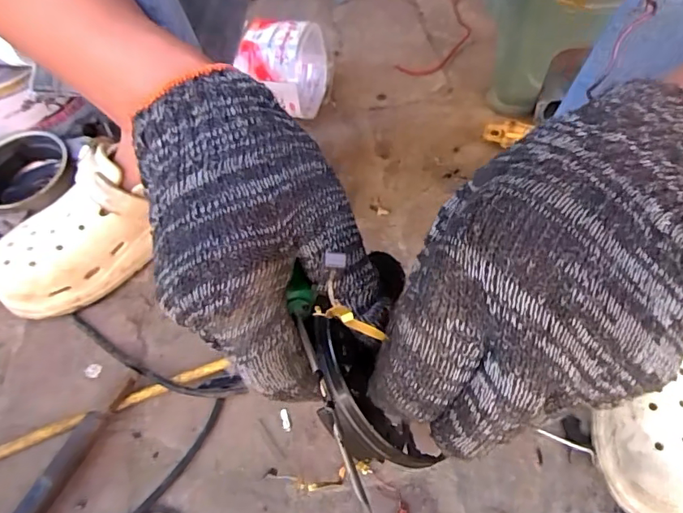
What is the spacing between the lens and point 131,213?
463 mm

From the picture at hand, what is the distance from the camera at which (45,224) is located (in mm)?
475

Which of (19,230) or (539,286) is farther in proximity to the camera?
(19,230)

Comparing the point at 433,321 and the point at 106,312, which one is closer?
the point at 433,321

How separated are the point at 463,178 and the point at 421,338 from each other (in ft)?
1.437

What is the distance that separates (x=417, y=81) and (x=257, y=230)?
521 mm

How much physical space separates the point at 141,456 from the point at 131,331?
0.113 m

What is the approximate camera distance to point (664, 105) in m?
0.152

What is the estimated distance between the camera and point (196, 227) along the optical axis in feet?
0.570

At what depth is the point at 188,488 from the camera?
1.270ft

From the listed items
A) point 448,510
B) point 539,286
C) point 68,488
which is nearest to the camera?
point 539,286

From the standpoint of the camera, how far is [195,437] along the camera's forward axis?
415 millimetres

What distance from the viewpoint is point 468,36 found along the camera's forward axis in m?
0.660

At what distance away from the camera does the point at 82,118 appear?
1.909 ft

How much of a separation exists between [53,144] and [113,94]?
15.88 inches

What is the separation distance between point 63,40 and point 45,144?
386 mm

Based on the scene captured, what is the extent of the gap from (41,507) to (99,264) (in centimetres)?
20.0

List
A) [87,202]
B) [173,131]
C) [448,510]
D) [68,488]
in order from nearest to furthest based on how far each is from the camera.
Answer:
[173,131] < [448,510] < [68,488] < [87,202]

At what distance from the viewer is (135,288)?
507 mm

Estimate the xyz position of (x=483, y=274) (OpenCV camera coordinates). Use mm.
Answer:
(37, 5, 129)

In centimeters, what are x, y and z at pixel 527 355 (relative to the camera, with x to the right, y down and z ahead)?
(4.8, 2.5, 12.6)

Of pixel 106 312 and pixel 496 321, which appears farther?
pixel 106 312

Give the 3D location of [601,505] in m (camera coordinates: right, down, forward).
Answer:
(0.184, 0.176, 0.343)
